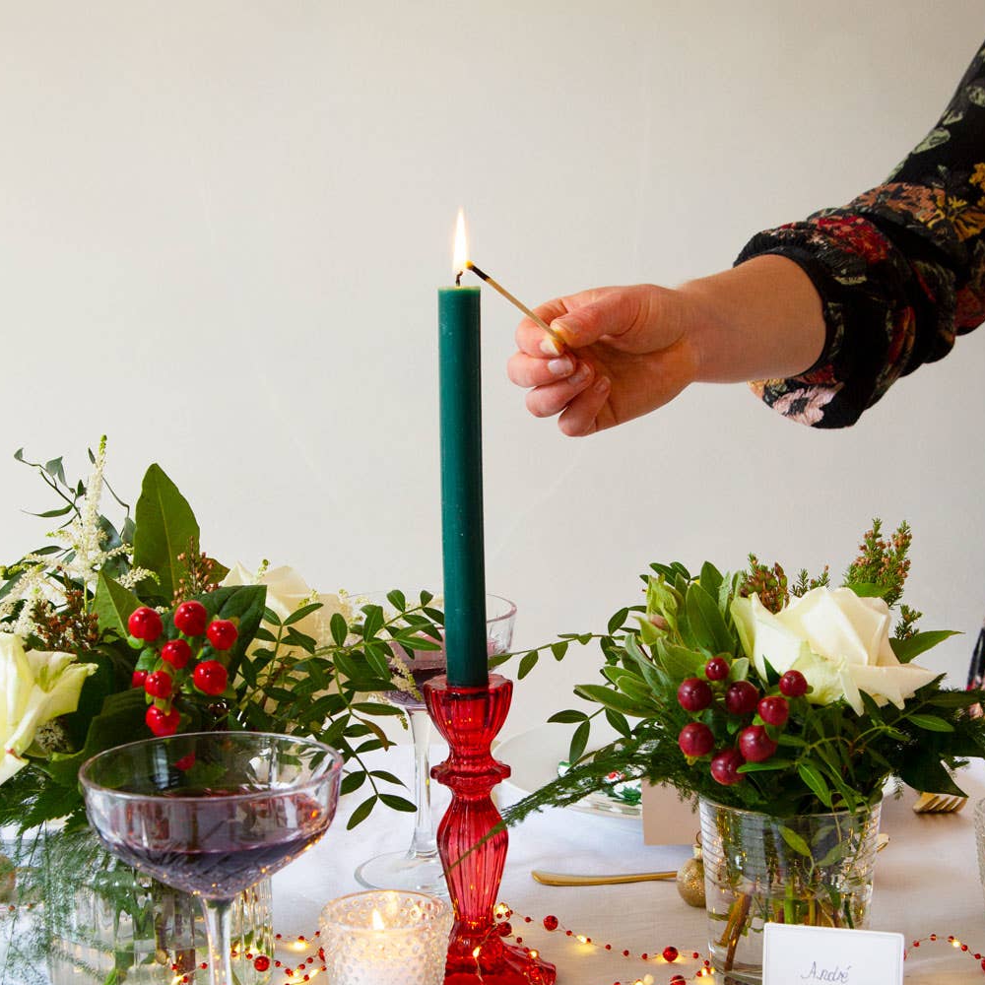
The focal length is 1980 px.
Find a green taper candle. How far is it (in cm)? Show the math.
Pixel: (462, 482)
Opposite edges: (459, 288), (466, 686)
Size in the image = sqrt((466 - 459)**2 + (686 - 288)**2) = 398 px
True size ~ 19.7 cm
Distance = focal length * true size / size in the image = 1980 * 19.7 / 398 = 98.0 cm
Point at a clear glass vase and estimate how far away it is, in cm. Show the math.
Pixel: (138, 936)
Opposite edges: (44, 907), (268, 978)
Size in the image = sqrt((268 - 44)**2 + (978 - 907)**2) = 235 px
True size ~ 12.0 cm
Distance = focal length * true size / size in the image = 1980 * 12.0 / 235 = 101.1 cm
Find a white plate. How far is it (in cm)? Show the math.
Pixel: (545, 765)
Opposite edges: (505, 740), (639, 810)
Size in the image = sqrt((639 - 505)**2 + (810 - 740)**2) = 151 px
True size ~ 10.7 cm
Distance = focal length * true size / size in the image = 1980 * 10.7 / 151 = 140.3 cm
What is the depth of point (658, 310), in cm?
130.2
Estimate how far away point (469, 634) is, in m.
1.002
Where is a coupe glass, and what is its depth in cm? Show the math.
Pixel: (419, 723)
Opposite edges: (394, 888), (488, 593)
Size in the image = sqrt((488 - 394)**2 + (888 - 593)**2) = 310 px
True size ~ 18.9 cm
Distance = focal length * true size / size in the image = 1980 * 18.9 / 310 = 120.7 cm
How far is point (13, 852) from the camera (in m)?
1.034
